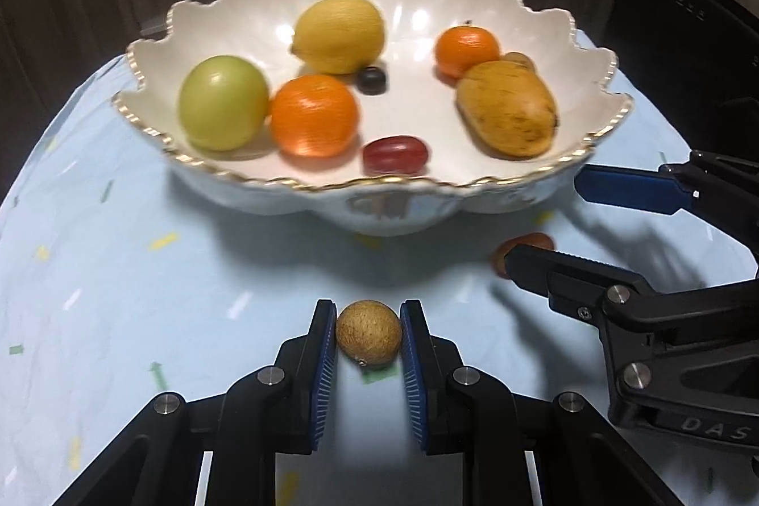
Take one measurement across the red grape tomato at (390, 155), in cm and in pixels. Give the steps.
Actual size ~ 3.2 cm
Opposite edges: (361, 155), (428, 155)
Size in the image = 428 - 361 = 67 px
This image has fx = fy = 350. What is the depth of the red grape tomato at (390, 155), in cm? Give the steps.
Distance from the camera = focal length * actual size / size in the image = 350 * 3.2 / 67 = 16.7 cm
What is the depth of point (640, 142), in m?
0.204
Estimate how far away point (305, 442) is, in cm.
6.4
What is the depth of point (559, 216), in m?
0.165
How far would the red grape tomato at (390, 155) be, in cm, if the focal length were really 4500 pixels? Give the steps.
Distance from the camera = focal length * actual size / size in the image = 4500 * 3.2 / 67 = 214.9 cm
